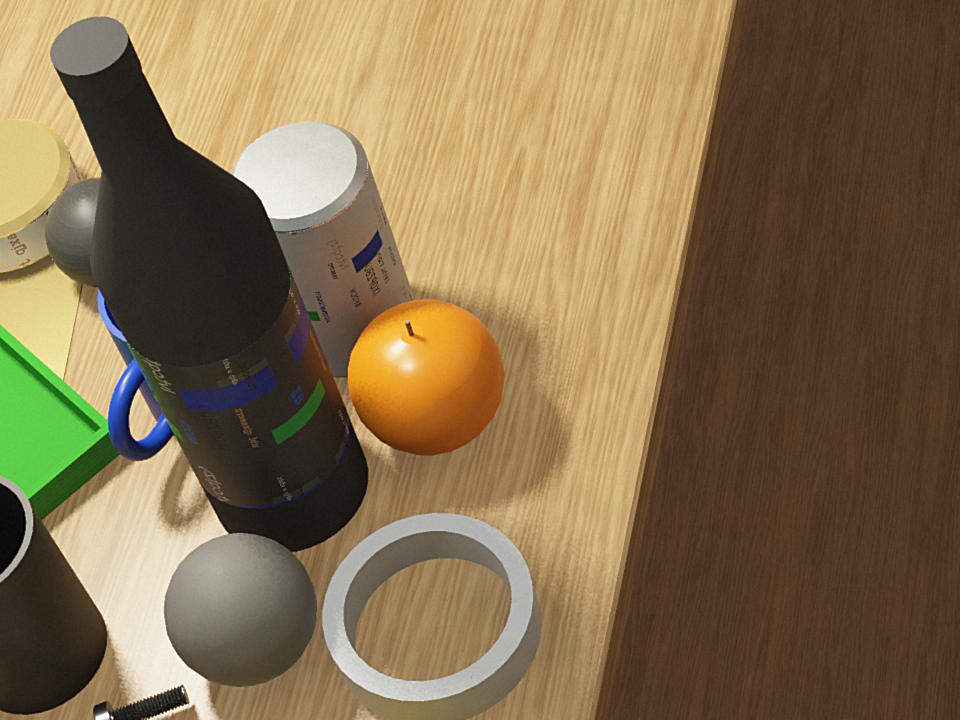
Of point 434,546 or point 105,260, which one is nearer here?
point 105,260

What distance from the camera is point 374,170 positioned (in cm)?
115.7

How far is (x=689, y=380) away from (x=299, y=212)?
103.9cm

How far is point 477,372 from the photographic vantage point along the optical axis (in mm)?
999

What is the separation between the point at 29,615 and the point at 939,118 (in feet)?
4.511

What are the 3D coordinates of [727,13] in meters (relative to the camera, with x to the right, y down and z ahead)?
(0.133, -0.187, 1.177)

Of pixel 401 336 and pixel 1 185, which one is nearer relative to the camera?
pixel 401 336

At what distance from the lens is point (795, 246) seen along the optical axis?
2050mm

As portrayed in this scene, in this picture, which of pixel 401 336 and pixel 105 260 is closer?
pixel 105 260

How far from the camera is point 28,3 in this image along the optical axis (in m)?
1.285

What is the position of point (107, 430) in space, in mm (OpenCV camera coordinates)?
(-181, 34, 1059)

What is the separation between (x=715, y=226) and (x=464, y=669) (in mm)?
1192

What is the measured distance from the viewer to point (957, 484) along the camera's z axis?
73.52 inches

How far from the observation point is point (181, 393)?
924 mm

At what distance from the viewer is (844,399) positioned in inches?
76.35

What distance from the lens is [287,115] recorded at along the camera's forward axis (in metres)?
1.192

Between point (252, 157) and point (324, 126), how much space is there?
3.6 cm
